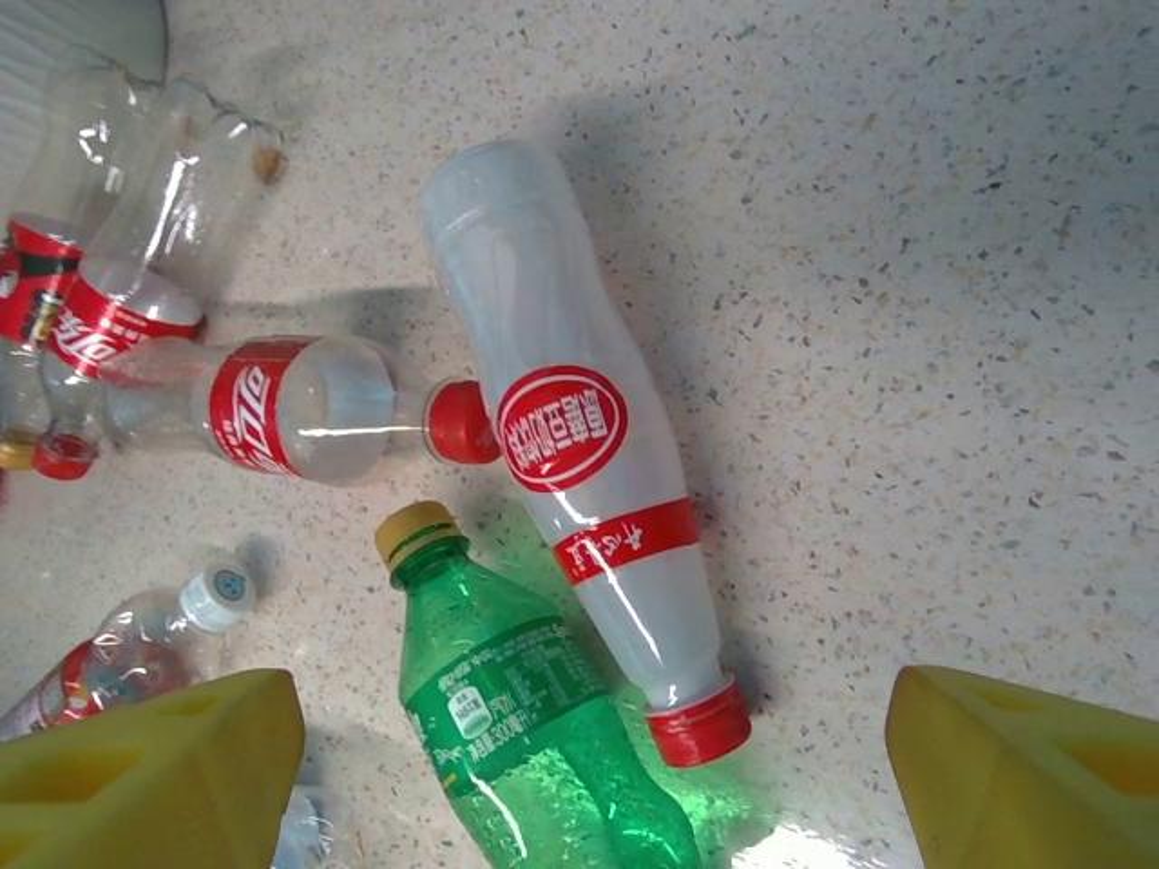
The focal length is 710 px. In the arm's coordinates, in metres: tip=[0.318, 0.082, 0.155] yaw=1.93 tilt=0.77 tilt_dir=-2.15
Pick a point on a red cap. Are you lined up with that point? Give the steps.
Red cap: at (699, 728)
Going straight down, the gripper lands at: (831, 608)
Error right in the image ≈ -0.033 m
Error up in the image ≈ -0.033 m
Image right, in the arm's axes = (cos(yaw), sin(yaw)) = (cos(1.93), sin(1.93)) = (-0.352, 0.936)
Image up, in the arm's axes = (-sin(yaw), cos(yaw)) = (-0.936, -0.352)
Move = error right * image right + error up * image up = -0.033 * (-0.352, 0.936) + (-0.033) * (-0.936, -0.352) = (0.043, -0.019) m
New position = tip + move = (0.318, 0.082) + (0.043, -0.019) = (0.361, 0.063) m
Length of the move = sqrt(0.043^2 + (-0.019)^2) = 0.047 m
Lined up (within 0.02 m)? 0.047 >= 0.02, so no
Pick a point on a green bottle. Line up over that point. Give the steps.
Green bottle: at (526, 725)
Going straight down, the gripper lands at: (831, 608)
Error right in the image ≈ -0.077 m
Error up in the image ≈ -0.032 m
Image right, in the arm's axes = (cos(yaw), sin(yaw)) = (cos(1.93), sin(1.93)) = (-0.352, 0.936)
Image up, in the arm's axes = (-sin(yaw), cos(yaw)) = (-0.936, -0.352)
Move = error right * image right + error up * image up = -0.077 * (-0.352, 0.936) + (-0.032) * (-0.936, -0.352) = (0.057, -0.061) m
New position = tip + move = (0.318, 0.082) + (0.057, -0.061) = (0.375, 0.021) m
Length of the move = sqrt(0.057^2 + (-0.061)^2) = 0.083 m
Lined up already (within 0.02 m)? 0.083 >= 0.02, so no
